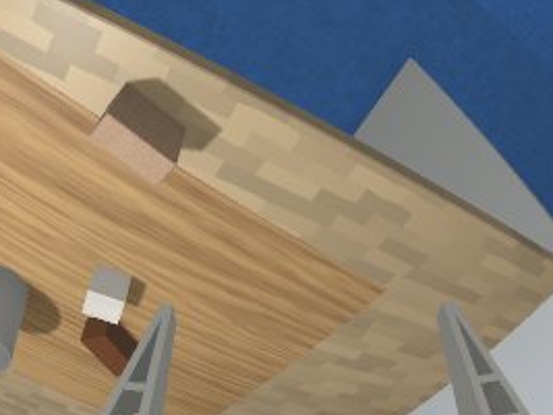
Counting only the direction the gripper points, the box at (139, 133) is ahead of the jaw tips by 194 millimeters.
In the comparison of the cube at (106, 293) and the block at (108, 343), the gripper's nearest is the cube.
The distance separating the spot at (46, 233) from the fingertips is 386 millimeters.
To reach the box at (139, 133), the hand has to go left.
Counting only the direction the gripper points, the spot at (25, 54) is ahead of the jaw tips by 247 millimeters.
